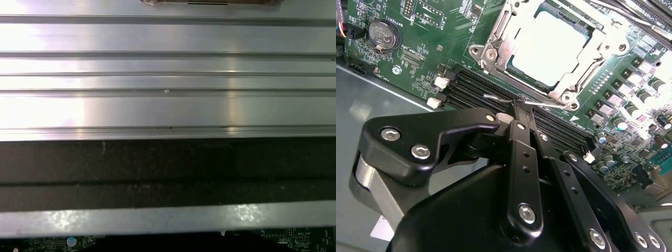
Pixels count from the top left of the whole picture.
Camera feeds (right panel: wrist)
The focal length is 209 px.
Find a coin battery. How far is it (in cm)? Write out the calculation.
Location: (382, 34)
Opposite edges: (369, 39), (398, 30)
Span in the image = sqrt((398 - 369)^2 + (39 - 30)^2) = 30 px
Actual span: about 2.4 cm
Distance from the camera = focal length * actual span / span in the image = 209 * 2.4 / 30 = 16.7 cm
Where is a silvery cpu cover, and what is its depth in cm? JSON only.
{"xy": [499, 37], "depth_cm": 14.9}
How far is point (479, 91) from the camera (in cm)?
17.5
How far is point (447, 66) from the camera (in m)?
0.170
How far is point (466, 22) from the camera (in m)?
0.150
